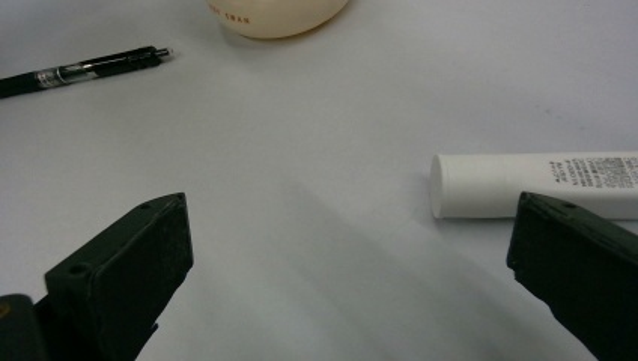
Operator: Which has the larger distance to the camera, the spot at (333, 187) or the spot at (226, 324)?
Robot: the spot at (333, 187)
Operator: What distance is the spot at (247, 166) from the camera at?
Robot: 16 centimetres
Operator: The spot at (568, 291) nearer to the lens than the spot at (304, 163)?
Robot: yes
Operator: Does the camera see the spot at (455, 170) at a greater distance than the spot at (391, 176)?
Robot: no
Operator: Between the spot at (568, 291) and the spot at (226, 324), how far is it?
Robot: 11 centimetres
Operator: Please give distance of the spot at (304, 163) from the spot at (391, 176).
Robot: 4 centimetres
